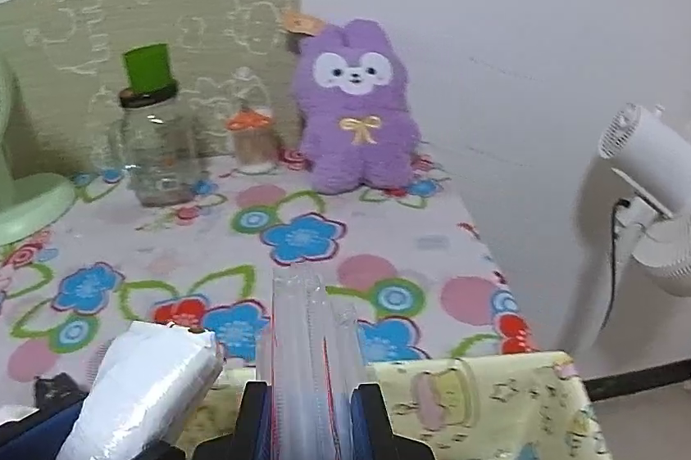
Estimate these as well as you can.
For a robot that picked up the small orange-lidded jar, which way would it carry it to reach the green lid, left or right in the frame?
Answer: left
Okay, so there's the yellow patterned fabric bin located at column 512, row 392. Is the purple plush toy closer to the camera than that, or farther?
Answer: farther
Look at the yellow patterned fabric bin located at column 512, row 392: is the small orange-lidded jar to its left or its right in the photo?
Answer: left
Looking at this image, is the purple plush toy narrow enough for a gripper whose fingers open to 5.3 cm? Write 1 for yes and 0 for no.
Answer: 0
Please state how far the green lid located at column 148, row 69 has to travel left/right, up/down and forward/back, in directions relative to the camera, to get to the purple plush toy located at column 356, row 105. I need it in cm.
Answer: right 22.7; down 3.2; forward 4.7
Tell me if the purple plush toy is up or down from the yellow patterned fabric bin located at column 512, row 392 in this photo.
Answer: up
